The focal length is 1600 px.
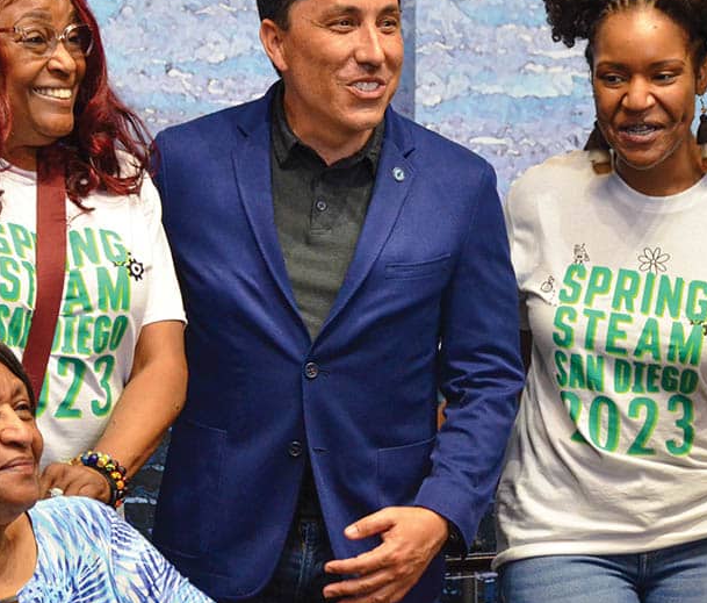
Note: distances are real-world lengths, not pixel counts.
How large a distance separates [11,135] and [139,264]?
294 mm

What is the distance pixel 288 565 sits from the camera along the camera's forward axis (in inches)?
102

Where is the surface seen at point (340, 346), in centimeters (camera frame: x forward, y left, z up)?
(256, 2, -7)

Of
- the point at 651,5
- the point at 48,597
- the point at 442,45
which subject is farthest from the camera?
the point at 442,45

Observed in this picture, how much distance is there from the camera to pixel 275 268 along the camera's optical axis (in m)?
2.57

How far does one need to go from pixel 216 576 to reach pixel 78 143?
0.75 m

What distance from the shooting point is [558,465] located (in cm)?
263

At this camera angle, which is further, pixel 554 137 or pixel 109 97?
pixel 554 137

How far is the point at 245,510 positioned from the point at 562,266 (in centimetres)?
67

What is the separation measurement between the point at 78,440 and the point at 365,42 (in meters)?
0.79

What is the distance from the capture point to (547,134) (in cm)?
416

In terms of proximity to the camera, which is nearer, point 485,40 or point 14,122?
point 14,122

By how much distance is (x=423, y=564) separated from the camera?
2518 millimetres

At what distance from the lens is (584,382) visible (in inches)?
103

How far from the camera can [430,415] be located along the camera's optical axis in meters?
2.69

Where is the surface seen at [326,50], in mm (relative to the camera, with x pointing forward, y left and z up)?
(2614, 44, 408)

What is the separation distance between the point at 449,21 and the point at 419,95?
0.20 m

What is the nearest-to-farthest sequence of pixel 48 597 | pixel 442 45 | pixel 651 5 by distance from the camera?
pixel 48 597, pixel 651 5, pixel 442 45

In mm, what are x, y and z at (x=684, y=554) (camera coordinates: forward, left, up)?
(2602, -537, -411)

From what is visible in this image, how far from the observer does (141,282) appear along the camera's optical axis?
2.57 metres

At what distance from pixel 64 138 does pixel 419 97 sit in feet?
4.91

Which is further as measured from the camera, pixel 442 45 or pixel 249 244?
pixel 442 45

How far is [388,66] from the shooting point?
263cm
